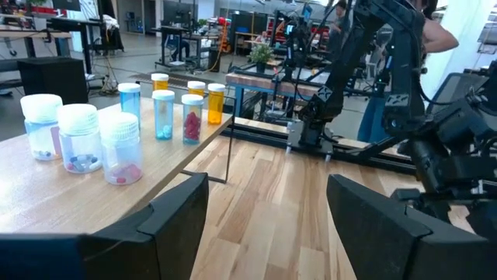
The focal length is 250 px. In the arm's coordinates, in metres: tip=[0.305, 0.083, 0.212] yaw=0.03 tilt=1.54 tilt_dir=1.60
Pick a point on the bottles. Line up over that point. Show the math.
Bottles: at (120, 148)
Spot straight below the gripper: below the picture
Offset right in the picture ≈ -0.126 m
Offset up in the picture ≈ 0.117 m
Picture right, in the arm's axes = (cos(yaw), sin(yaw)) = (cos(0.03), sin(0.03)) = (1.000, 0.030)
Picture up, in the arm's axes = (-sin(yaw), cos(yaw)) = (-0.030, 1.000)
Move = offset right · picture right + offset up · picture up = -0.126 · (1.000, 0.030) + 0.117 · (-0.030, 1.000) = (-0.130, 0.113) m
New position = tip + move = (0.305, 0.083) + (-0.130, 0.113) = (0.175, 0.196) m
Distance to move = √((-0.130)² + 0.113²) = 0.172 m
Lined up before moving (within 0.02 m)? 0.172 ≥ 0.02, so no
